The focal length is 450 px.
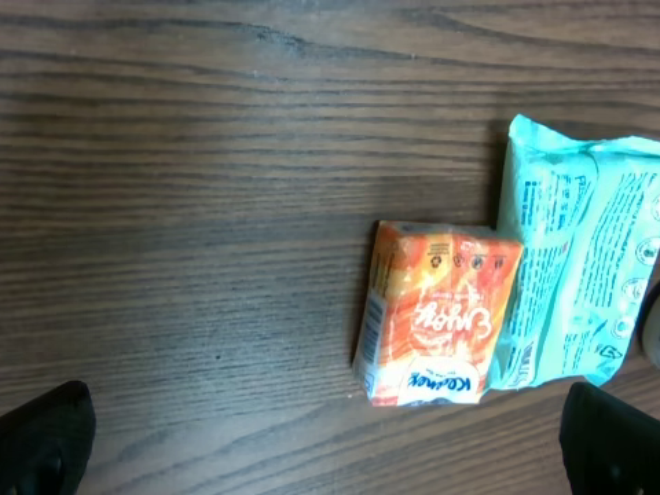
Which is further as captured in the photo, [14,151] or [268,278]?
[268,278]

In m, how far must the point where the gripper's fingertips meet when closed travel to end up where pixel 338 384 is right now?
0.114

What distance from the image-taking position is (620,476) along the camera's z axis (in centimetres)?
7.3

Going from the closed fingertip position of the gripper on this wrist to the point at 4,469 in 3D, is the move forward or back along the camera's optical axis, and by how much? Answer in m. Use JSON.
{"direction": "back", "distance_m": 0.032}

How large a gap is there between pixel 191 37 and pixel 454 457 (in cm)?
23.5

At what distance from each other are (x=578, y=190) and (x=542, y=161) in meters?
0.019

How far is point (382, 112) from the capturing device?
0.168 meters

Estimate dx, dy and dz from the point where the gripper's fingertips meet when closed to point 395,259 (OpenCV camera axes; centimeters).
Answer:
(2.7, -3.0, 7.0)

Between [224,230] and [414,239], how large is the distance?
0.070m

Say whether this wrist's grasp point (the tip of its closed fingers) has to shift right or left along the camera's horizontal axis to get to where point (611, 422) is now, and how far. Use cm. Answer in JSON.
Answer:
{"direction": "right", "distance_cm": 5.0}

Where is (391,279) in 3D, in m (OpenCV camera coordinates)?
(0.023, 0.012, 0.167)

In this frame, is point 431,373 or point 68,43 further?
point 431,373

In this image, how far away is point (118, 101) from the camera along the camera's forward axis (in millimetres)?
144

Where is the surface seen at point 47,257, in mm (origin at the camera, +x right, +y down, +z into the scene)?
(-100, 4, 154)

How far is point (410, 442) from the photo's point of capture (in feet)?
0.751

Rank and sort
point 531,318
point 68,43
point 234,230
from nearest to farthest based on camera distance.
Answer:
1. point 68,43
2. point 234,230
3. point 531,318

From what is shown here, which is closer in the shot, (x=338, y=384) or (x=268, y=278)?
(x=268, y=278)

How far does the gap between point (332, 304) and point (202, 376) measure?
0.203ft

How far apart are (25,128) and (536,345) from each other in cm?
21.5

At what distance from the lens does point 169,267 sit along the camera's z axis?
167mm

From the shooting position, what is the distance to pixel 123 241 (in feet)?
0.523

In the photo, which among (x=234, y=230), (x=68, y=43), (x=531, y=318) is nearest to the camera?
(x=68, y=43)

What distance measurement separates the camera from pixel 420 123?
0.568 feet

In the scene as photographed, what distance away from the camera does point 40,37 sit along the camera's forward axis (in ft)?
0.436

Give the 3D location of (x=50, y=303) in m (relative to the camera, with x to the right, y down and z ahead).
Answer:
(-0.102, 0.020, 0.160)

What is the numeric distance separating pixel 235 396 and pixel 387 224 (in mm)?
99

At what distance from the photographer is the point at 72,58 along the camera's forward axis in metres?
0.137
